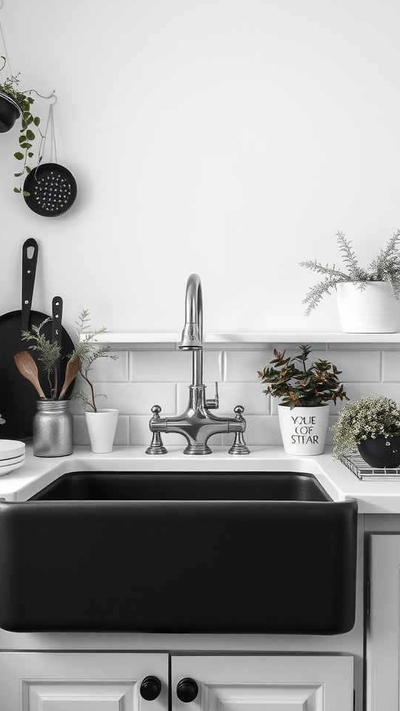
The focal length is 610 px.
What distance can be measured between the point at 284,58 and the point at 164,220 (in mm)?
537

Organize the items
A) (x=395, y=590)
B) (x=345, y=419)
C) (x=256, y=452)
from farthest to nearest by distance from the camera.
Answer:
(x=256, y=452) → (x=345, y=419) → (x=395, y=590)

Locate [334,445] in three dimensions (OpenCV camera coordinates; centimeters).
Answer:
(30, 20, 137)

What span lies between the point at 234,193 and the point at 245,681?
1.17m

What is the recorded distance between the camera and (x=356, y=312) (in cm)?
153

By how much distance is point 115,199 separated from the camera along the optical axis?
1669 mm

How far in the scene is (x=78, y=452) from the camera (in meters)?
1.60

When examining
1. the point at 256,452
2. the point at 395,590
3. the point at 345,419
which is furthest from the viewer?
the point at 256,452

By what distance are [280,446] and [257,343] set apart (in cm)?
29

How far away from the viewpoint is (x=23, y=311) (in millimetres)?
1654

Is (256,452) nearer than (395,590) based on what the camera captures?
No

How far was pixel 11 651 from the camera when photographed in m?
1.10

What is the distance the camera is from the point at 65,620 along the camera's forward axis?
40.8 inches

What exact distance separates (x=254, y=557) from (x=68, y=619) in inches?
13.2

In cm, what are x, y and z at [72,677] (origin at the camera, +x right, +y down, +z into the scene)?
(-23, 57, 108)

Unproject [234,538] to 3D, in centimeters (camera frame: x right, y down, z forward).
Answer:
(6, 31, 104)

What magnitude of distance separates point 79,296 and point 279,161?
66 centimetres

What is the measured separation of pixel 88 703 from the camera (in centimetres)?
107

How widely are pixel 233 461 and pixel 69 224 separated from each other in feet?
2.56

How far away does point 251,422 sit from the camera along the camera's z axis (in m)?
1.68

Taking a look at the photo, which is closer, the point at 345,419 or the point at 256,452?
the point at 345,419

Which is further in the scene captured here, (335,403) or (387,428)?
(335,403)

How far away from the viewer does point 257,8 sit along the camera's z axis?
165 centimetres
